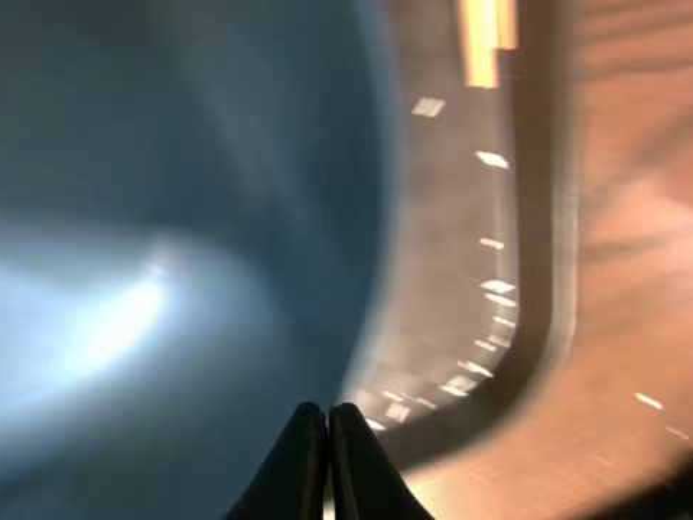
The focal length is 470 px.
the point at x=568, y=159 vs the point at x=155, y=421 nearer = point at x=155, y=421
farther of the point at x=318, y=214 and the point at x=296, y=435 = point at x=318, y=214
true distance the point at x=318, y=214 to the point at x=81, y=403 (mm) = 83
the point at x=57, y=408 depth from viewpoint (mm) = 123
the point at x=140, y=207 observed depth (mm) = 113
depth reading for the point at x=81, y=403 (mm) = 124
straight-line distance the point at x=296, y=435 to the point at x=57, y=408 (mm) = 86
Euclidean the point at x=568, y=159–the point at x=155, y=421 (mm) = 152
